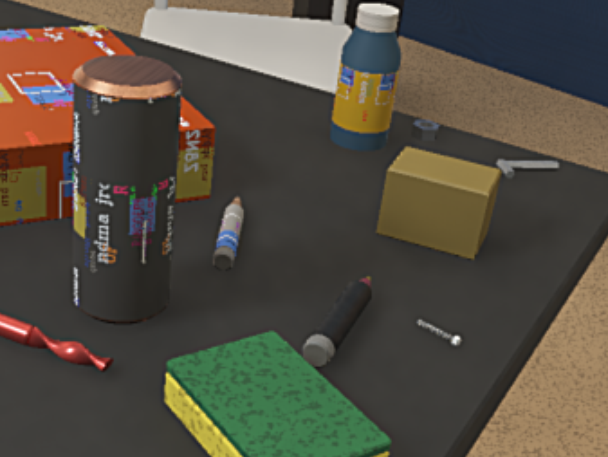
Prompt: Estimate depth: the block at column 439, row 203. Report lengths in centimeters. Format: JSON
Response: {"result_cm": 63.4}

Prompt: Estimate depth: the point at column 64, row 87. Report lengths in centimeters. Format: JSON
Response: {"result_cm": 68.2}

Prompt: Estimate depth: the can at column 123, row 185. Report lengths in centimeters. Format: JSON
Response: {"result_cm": 48.8}

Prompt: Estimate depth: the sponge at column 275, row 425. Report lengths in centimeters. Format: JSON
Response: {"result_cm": 43.3}

